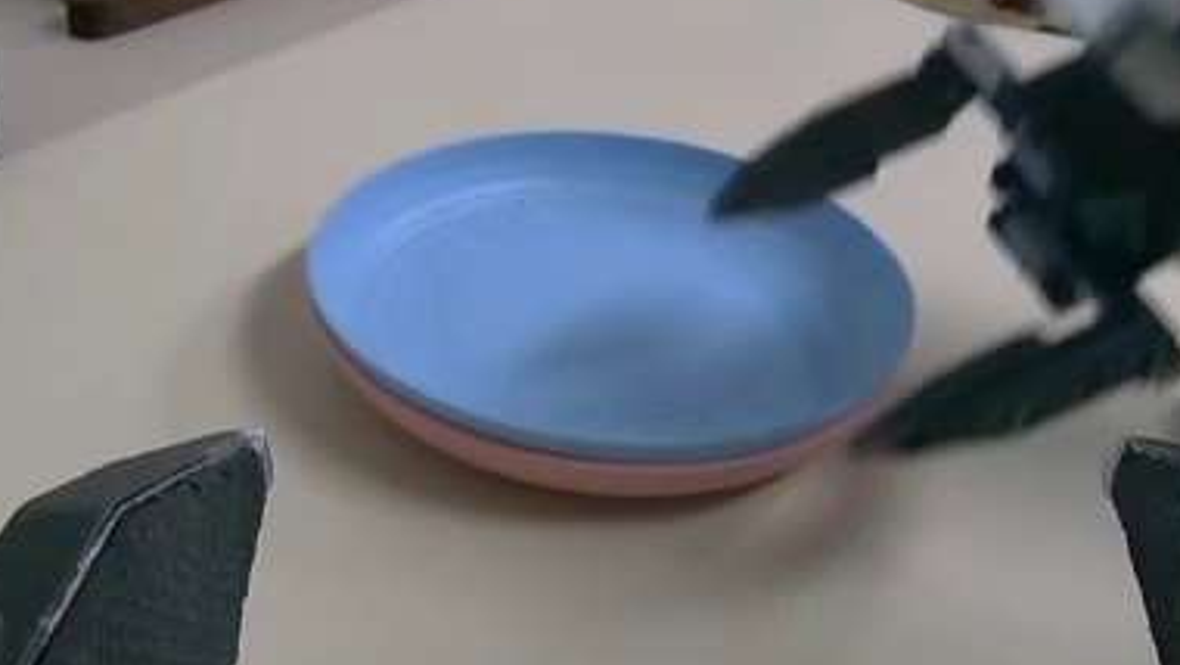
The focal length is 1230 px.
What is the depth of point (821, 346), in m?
0.390
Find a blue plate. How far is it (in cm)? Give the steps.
Position in the image: (544, 287)
Endpoints: (315, 298), (911, 298)
Apparent span = 911 - 315 = 596 px
True span ≈ 18.3 cm
Distance = focal length · true span / apparent span = 1230 · 18.3 / 596 = 37.8 cm
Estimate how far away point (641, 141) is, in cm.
46.2
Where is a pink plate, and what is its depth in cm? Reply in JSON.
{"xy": [607, 480], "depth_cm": 31.8}
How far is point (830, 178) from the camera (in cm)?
36.0
